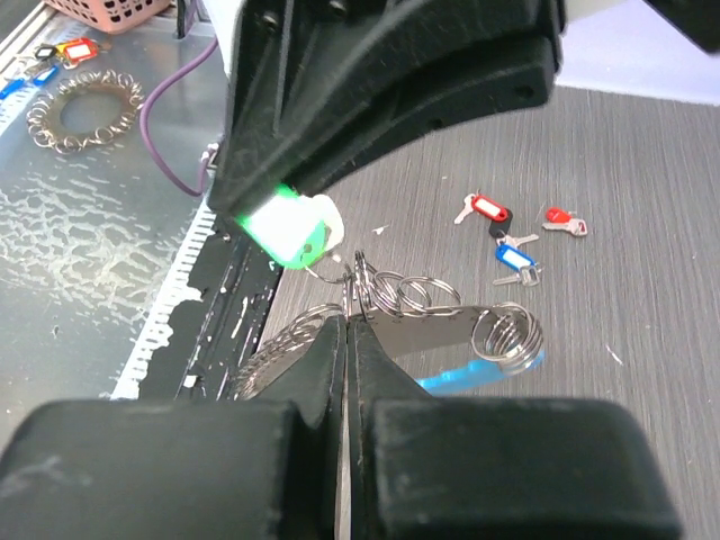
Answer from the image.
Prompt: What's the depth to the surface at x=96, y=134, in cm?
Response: 62 centimetres

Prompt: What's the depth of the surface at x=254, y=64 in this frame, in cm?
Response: 15 centimetres

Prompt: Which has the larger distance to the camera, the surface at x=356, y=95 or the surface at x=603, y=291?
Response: The surface at x=603, y=291

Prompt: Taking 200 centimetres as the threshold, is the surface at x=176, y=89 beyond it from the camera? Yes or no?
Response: No

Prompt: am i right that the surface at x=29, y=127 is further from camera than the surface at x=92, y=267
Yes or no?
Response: Yes

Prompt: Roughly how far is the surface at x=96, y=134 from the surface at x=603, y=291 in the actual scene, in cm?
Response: 70 centimetres

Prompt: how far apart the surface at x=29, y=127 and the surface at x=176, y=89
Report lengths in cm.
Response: 21 centimetres

